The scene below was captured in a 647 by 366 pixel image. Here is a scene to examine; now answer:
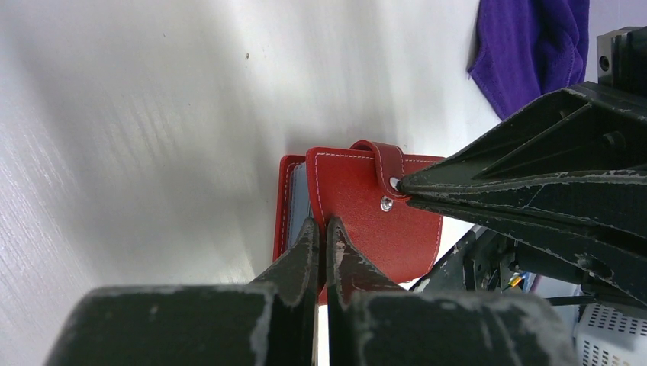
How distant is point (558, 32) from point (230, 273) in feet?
1.24

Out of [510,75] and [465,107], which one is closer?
[465,107]

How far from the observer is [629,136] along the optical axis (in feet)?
0.34

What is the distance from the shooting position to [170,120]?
0.12 m

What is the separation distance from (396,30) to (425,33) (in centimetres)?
3.2

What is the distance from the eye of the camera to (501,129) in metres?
0.15

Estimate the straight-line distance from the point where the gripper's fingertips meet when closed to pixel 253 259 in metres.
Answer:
0.04

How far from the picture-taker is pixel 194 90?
0.13 m

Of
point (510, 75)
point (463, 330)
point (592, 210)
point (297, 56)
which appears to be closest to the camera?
point (463, 330)

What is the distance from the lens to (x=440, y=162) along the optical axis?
0.513 feet

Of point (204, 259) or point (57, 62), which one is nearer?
point (57, 62)

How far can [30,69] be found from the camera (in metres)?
0.10

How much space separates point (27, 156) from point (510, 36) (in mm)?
353

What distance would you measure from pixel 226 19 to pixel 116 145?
6.5 cm

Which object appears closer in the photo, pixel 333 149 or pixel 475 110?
pixel 333 149

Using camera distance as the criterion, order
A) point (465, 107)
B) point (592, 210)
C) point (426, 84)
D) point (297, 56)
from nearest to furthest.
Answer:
point (592, 210)
point (297, 56)
point (426, 84)
point (465, 107)

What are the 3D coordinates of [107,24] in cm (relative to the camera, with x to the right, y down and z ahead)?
(-7.2, -5.2, 10.6)

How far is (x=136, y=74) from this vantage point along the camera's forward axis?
0.11 meters

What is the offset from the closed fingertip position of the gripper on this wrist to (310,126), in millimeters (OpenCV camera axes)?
(-7, -47, 16)

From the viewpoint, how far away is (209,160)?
133 millimetres

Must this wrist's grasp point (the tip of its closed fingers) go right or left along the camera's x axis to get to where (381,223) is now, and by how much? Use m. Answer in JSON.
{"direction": "right", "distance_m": 0.028}

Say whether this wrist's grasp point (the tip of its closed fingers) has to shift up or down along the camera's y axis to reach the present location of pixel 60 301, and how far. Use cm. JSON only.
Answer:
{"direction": "down", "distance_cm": 1.9}

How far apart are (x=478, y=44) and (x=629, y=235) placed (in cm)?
22.3

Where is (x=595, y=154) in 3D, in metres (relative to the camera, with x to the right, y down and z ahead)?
(0.097, -0.011, 0.118)

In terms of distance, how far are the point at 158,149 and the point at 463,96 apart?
231 millimetres

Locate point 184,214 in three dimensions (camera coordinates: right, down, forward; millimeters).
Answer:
(-56, 12, 128)

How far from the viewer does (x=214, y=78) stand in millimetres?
131
